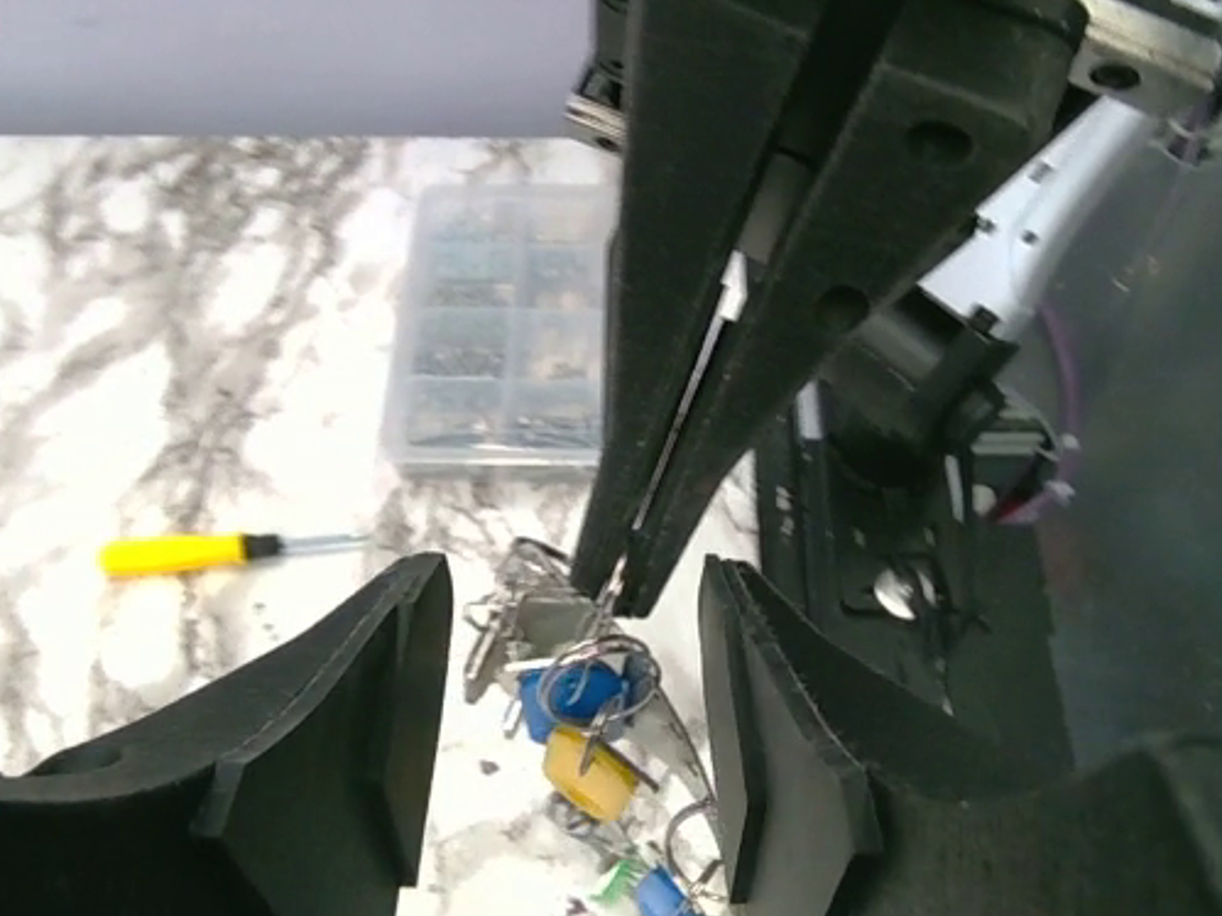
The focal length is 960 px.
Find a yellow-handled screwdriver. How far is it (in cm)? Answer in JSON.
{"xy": [182, 552], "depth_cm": 52.3}
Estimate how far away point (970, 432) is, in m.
0.446
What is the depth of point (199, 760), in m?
0.072
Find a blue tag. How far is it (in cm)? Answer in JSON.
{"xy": [579, 691], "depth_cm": 18.8}
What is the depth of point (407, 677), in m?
0.116
